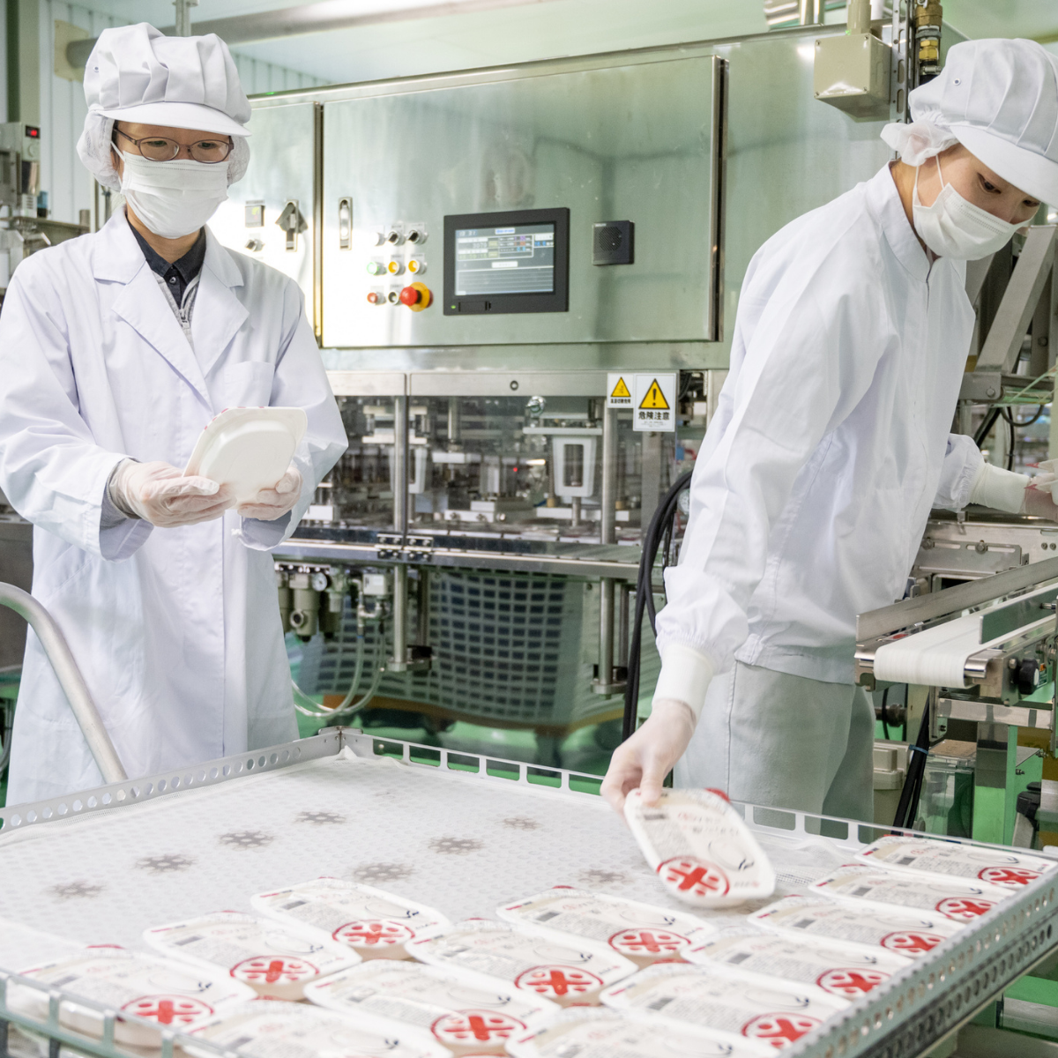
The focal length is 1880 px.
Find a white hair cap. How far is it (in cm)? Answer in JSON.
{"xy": [162, 92], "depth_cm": 263.8}
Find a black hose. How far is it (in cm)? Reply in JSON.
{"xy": [646, 596], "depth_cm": 385.7}
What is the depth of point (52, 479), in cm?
250.1
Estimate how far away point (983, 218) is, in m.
2.442
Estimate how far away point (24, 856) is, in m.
2.063
